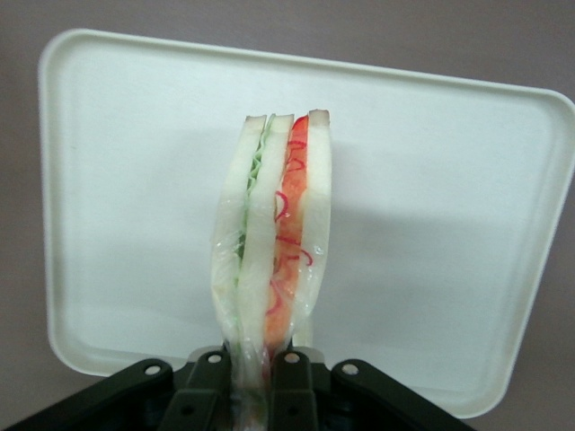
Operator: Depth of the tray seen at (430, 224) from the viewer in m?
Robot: 0.269 metres
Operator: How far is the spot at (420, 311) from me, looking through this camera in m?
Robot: 0.286 metres
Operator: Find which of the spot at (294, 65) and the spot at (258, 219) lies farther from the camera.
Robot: The spot at (294, 65)
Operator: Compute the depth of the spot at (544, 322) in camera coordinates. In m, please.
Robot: 0.287 metres
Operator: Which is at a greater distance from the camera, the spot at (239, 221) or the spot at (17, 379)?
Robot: The spot at (17, 379)
